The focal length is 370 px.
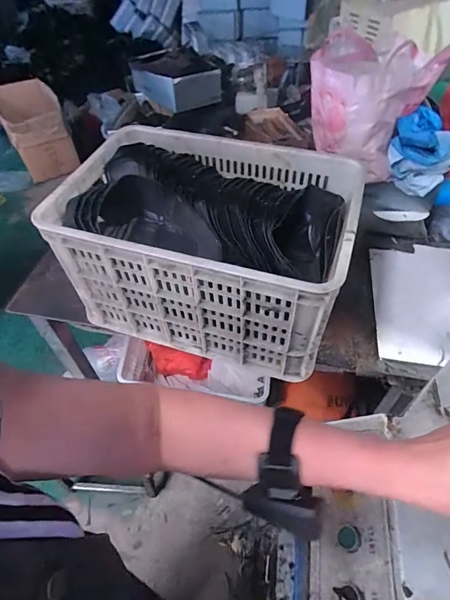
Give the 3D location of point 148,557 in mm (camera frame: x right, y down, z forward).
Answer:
(-238, 799, 1150)

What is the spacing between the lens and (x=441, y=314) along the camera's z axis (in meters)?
0.796

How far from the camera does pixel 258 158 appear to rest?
2.481 ft

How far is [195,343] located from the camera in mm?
766

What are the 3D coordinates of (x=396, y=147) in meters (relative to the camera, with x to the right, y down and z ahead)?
(0.431, -0.384, 0.933)

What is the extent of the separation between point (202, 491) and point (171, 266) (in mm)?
1000

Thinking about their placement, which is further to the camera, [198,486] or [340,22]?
[198,486]

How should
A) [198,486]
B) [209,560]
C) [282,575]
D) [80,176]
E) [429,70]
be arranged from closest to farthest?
[80,176] < [429,70] < [282,575] < [209,560] < [198,486]

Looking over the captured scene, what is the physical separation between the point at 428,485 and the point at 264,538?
3.606 ft

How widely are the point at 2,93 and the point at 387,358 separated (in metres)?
2.535

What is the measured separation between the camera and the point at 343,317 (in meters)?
0.858

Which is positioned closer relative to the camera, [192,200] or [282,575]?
[192,200]

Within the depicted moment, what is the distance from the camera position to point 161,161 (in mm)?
744

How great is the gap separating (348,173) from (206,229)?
0.959 feet

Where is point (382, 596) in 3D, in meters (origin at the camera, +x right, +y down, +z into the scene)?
(0.180, 0.339, 0.423)

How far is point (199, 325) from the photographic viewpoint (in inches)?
27.78

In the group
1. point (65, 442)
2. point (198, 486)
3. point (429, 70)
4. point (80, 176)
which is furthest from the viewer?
point (198, 486)

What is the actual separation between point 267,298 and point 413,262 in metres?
0.518

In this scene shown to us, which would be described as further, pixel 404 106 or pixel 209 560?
pixel 209 560

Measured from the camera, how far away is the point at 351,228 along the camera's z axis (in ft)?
1.931

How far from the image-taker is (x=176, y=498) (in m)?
1.267

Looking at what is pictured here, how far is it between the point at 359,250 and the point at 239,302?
0.476m

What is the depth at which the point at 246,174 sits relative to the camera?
791mm
